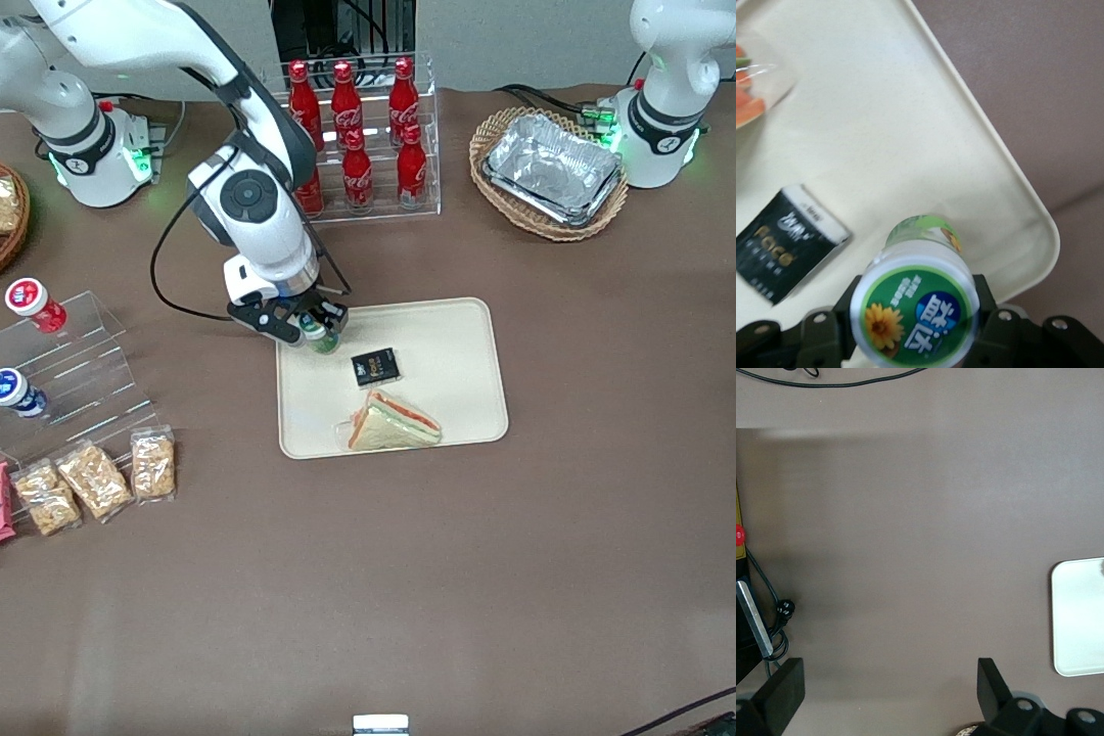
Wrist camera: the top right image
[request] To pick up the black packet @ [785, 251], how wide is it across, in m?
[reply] 0.052
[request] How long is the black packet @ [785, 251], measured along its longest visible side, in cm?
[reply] 7.4
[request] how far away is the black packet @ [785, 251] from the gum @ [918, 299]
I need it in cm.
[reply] 12.7
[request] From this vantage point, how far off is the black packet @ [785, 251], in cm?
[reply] 19.9
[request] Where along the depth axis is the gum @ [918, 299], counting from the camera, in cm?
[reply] 11.8
